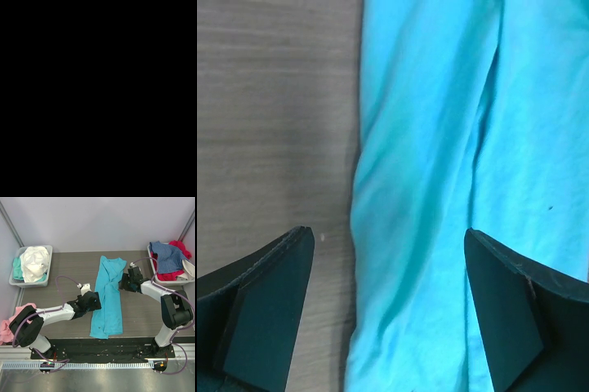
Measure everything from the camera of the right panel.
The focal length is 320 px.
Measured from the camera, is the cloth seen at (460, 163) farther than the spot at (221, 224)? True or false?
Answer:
True.
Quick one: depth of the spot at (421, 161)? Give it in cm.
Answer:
Somewhere near 18.6 centimetres.
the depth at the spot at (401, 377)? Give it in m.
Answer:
That's 0.199 metres.
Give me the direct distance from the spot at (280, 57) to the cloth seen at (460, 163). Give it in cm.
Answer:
roughly 11.5 centimetres
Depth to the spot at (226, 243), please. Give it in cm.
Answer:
I'd estimate 16.8 centimetres.
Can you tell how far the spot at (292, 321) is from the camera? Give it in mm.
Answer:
Around 120 millimetres.
